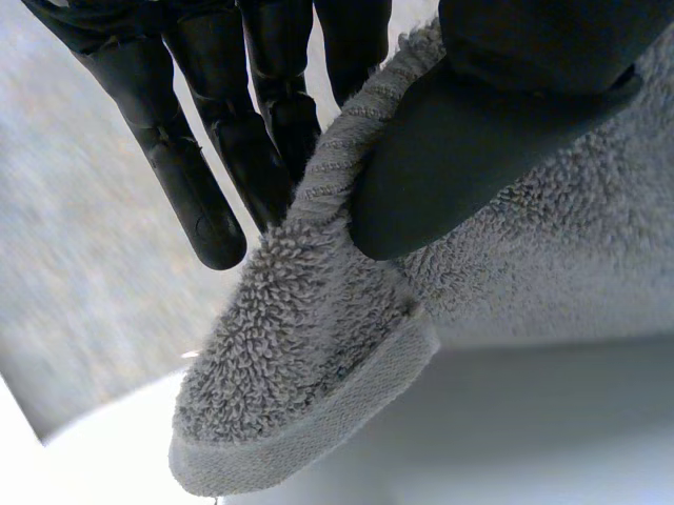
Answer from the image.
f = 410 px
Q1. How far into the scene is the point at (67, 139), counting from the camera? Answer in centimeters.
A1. I'd say 55.5 cm.

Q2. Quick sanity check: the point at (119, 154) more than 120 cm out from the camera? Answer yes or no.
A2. No

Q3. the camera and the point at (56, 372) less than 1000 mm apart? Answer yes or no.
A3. Yes

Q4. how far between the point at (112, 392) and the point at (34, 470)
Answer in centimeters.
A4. It's about 18.5 cm.

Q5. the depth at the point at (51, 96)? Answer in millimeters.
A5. Depth: 543 mm.

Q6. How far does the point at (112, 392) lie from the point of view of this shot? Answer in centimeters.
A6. It's 60.6 cm away.

